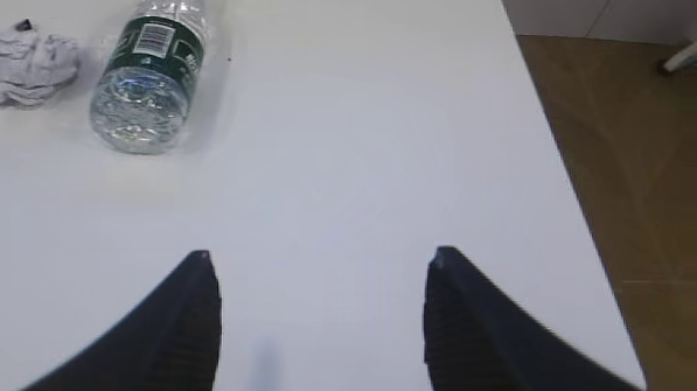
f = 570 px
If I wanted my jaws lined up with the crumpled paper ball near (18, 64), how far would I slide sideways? Should be 19.8 cm left.
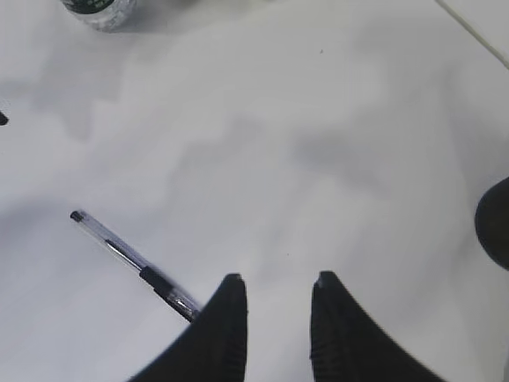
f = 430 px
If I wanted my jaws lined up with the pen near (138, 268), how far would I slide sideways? Should be 11.3 cm left.
